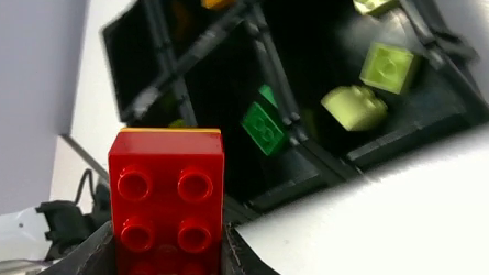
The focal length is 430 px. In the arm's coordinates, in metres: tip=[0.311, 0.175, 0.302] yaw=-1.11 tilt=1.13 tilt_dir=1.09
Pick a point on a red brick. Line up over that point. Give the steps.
Red brick: at (167, 245)
Spot straight below the gripper: (473, 188)
Offset right in the image ≈ 0.012 m (measured in the arm's xy plane; from this camera angle, the point appears left of the landing spot)
Offset up in the image ≈ -0.003 m
Image right, in the arm's axes = (cos(yaw), sin(yaw)) = (cos(-1.11), sin(-1.11)) = (0.445, -0.896)
Image up, in the arm's axes = (-sin(yaw), cos(yaw)) = (0.896, 0.445)
Move = offset right * image right + offset up * image up = 0.012 * (0.445, -0.896) + (-0.003) * (0.896, 0.445) = (0.003, -0.012) m
Target = tip + move = (0.311, 0.175) + (0.003, -0.012) = (0.314, 0.163) m
Length of the move = sqrt(0.003^2 + (-0.012)^2) = 0.012 m
Lined up to begin with (within 0.02 m)? 0.012 < 0.02, so yes
